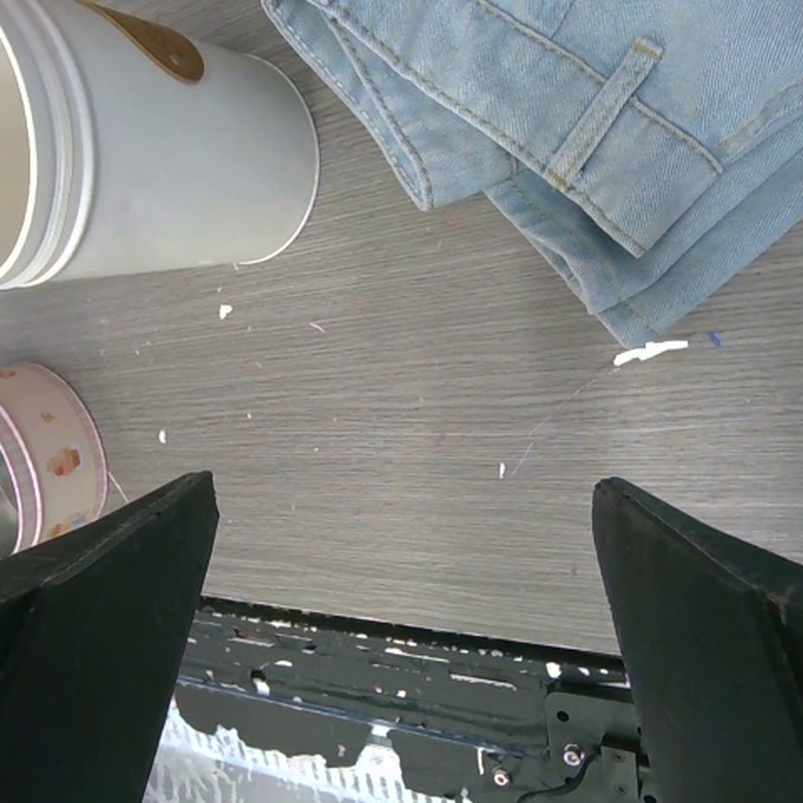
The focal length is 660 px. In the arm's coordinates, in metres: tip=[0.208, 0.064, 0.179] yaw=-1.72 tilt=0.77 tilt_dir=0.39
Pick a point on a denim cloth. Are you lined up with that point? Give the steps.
Denim cloth: at (651, 138)
Where the gripper would land if lowered straight down: (576, 370)
Offset right in the image ≈ 0.031 m
Offset up in the image ≈ 0.093 m
Image right, in the arm's axes = (cos(yaw), sin(yaw)) = (cos(-1.72), sin(-1.72)) = (-0.149, -0.989)
Image up, in the arm's axes = (-sin(yaw), cos(yaw)) = (0.989, -0.149)
Move = offset right · image right + offset up · image up = 0.031 · (-0.149, -0.989) + 0.093 · (0.989, -0.149) = (0.087, -0.045) m
New position = tip + move = (0.208, 0.064) + (0.087, -0.045) = (0.295, 0.019) m
Length of the move = √(0.087² + (-0.045)²) = 0.098 m
Lined up (within 0.02 m)? 0.098 ≥ 0.02, so no
